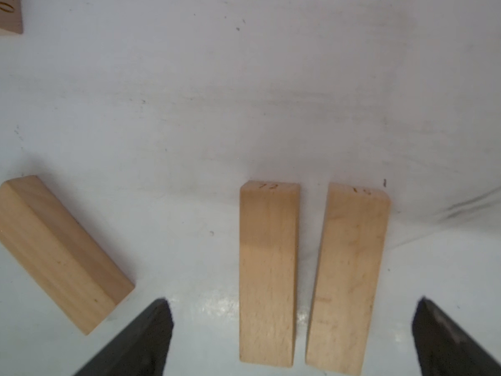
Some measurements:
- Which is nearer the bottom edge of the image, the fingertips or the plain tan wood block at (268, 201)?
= the fingertips
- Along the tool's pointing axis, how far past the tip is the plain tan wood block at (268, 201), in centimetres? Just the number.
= 3.4
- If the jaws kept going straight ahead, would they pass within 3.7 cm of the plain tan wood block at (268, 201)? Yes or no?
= yes
